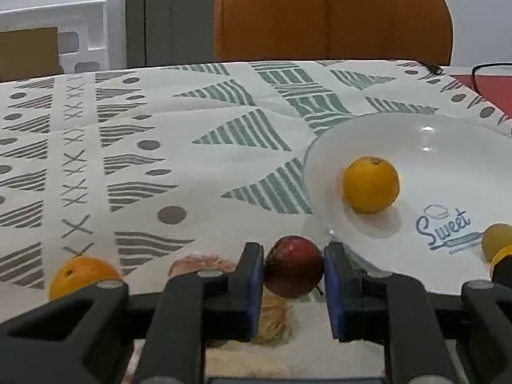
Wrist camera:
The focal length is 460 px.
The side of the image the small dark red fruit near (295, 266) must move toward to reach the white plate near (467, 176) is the right.
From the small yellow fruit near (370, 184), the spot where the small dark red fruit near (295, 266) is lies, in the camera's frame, 5 centimeters to the left, 1 centimeter down and 16 centimeters back.
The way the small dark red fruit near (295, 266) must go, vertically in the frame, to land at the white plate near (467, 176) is up.
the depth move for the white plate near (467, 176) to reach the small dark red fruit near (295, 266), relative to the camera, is closer
